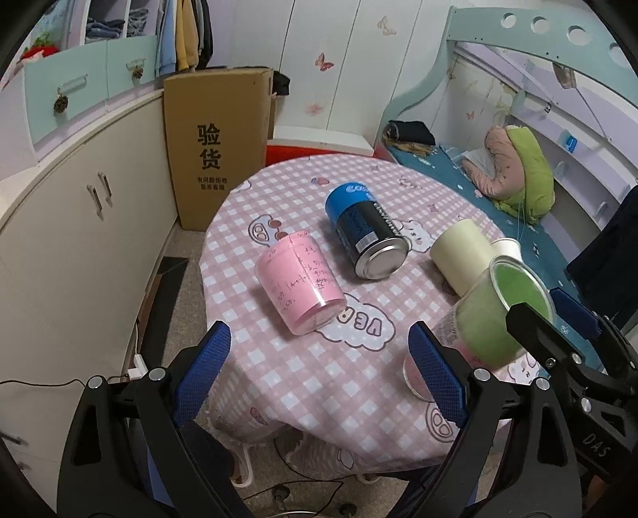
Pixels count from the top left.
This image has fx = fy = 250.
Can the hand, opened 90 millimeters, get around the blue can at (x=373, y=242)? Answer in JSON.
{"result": true}
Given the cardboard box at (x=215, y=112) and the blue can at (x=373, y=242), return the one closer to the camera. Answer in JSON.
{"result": "blue can"}
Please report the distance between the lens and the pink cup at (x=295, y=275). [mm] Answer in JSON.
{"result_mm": 192}
